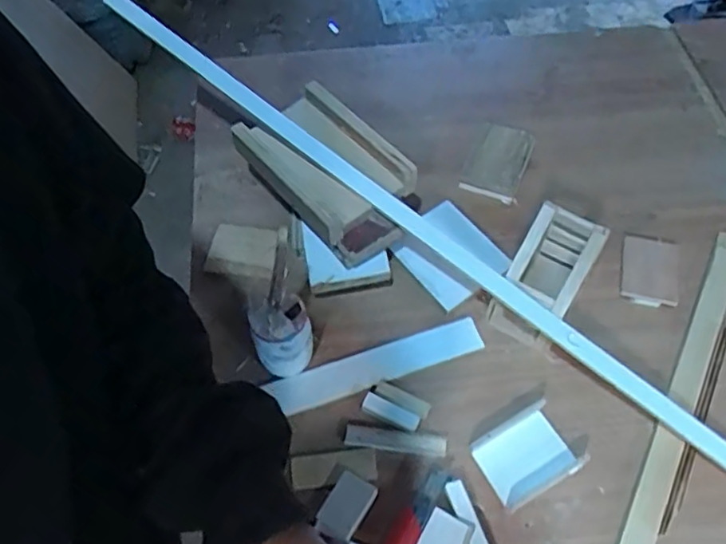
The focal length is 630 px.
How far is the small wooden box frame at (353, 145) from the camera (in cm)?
78.2
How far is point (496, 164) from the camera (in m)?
0.879
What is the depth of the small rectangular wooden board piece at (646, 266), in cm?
78.8
